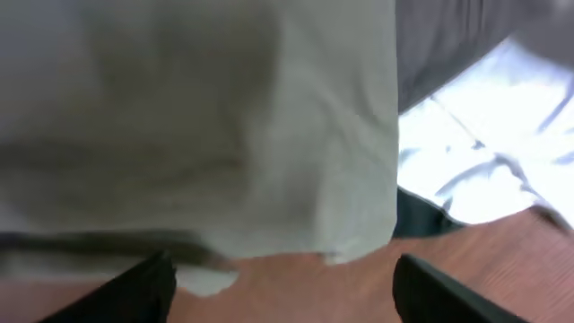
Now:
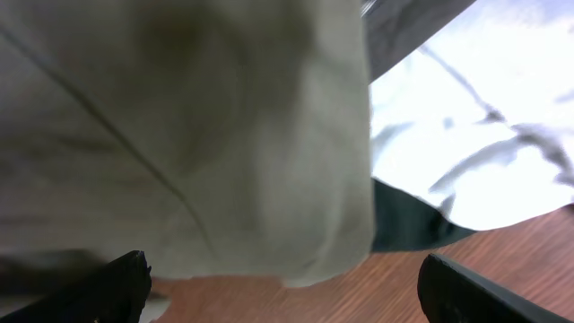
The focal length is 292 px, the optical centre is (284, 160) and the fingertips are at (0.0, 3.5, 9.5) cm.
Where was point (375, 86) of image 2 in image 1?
[399, 121]
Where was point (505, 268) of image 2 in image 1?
[489, 252]
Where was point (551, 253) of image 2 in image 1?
[521, 241]
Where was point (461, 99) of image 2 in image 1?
[457, 132]
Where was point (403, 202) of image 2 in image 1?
[416, 202]
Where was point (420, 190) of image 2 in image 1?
[429, 194]
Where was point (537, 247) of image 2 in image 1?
[512, 236]
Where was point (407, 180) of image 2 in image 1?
[420, 186]
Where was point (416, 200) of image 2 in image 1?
[426, 201]
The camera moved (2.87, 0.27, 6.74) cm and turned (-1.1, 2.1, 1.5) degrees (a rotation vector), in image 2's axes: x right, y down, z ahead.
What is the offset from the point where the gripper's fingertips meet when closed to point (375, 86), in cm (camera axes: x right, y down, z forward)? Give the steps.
Same point in image 1: (399, 121)
Lens distortion: small
Corrected for the turn = (399, 121) rotated by (1.1, -2.1, -1.5) degrees = (386, 113)
Parallax in y = 113 - 86 = 27 px
Pixels from centre = 113 - 160 = -47 px
Depth = (focal length * move down - pixels from centre * move ahead) / parallax = (292 * 0.27 - (-47) * 6.74) / 27 = (78.84 - (-316.78)) / 27 = 395.62 / 27 = 14.7 cm
Right of the camera = (x - centre x) * depth / focal length = (375 - 284) * 14.7 / 292 = 4.6 cm
Down from the camera = (y - centre y) * depth / focal length = (86 - 160) * 14.7 / 292 = -3.7 cm
From the fingertips = (right, down, depth) - fingertips = (4.6, -3.7, 14.7) - (0.0, 3.5, 9.5) = (4.6, -7.2, 5.2) cm
Between the fingers? no
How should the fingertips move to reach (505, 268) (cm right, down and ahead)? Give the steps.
Same point in image 1: (489, 252)
Lens distortion: small
Corrected for the turn = (489, 252) rotated by (1.1, -2.1, -1.5) degrees = (475, 239)
Parallax in x = 475 - 505 = -30 px
Pixels from centre = 475 - 284 = 191 px
Depth = (focal length * move right - pixels from centre * move ahead) / parallax = (292 * 2.87 - 191 * 6.74) / (-30) = (838.04 - 1287.34) / (-30) = -449.3 / (-30) = 15.0 cm
Right of the camera ≈ 11.5 cm
Down from the camera ≈ 5.7 cm
From the fingertips = (right, down, depth) - fingertips = (11.5, 5.7, 15.0) - (0.0, 3.5, 9.5) = (11.5, 2.2, 5.5) cm
Between the fingers? no
